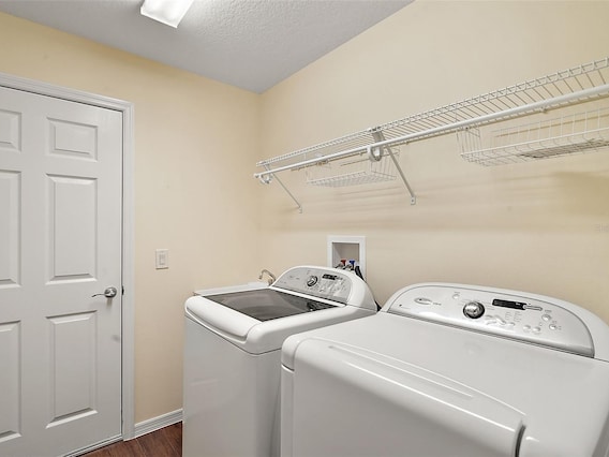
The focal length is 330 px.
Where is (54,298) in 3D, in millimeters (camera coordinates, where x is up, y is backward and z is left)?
(-393, -1784, 1403)

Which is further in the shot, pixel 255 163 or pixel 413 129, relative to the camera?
pixel 255 163

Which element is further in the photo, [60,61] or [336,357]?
[60,61]

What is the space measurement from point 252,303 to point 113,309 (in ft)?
3.38

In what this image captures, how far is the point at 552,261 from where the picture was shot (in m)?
1.21

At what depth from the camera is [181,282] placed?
2.24m

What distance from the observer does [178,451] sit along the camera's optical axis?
1.94 m

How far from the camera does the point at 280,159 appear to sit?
194cm

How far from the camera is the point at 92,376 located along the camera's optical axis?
1.91 m

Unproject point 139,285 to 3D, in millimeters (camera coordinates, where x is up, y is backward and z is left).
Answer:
(-368, -2069, 1058)

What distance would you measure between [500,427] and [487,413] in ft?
0.11

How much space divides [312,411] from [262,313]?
54 centimetres

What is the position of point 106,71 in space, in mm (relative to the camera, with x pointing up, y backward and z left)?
(950, -1941, 1199)

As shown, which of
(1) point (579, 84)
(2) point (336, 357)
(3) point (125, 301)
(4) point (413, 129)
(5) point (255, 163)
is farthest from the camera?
(5) point (255, 163)

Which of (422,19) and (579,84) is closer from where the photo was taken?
(579,84)

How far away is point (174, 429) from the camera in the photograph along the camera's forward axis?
7.00 ft

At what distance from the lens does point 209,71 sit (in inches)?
89.5

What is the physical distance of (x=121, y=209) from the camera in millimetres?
2002

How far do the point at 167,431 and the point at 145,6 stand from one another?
2.46 meters

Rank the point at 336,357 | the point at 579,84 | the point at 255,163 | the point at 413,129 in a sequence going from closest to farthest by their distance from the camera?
the point at 336,357 → the point at 579,84 → the point at 413,129 → the point at 255,163

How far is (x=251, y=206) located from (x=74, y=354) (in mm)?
1500

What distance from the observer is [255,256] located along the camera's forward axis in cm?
265

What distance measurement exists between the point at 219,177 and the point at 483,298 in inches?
74.5
